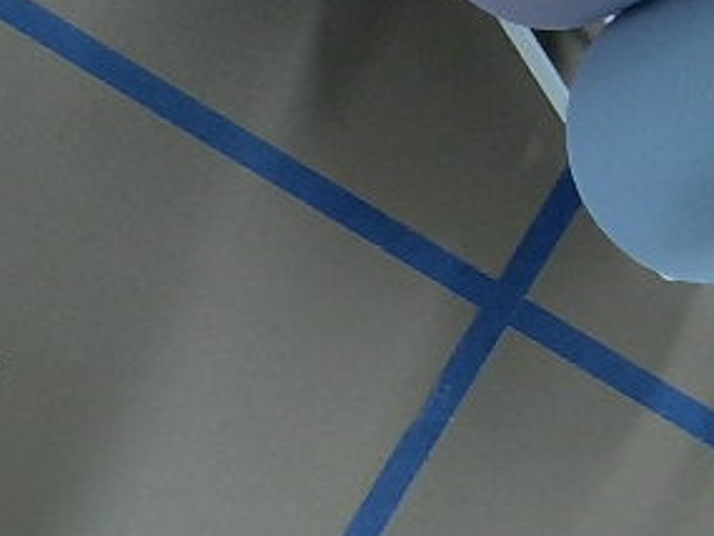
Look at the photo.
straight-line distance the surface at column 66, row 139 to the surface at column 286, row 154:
7 cm.
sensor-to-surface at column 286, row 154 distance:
36 cm.
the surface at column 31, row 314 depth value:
34 cm.
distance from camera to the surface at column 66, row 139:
35 cm.
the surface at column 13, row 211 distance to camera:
34 cm.
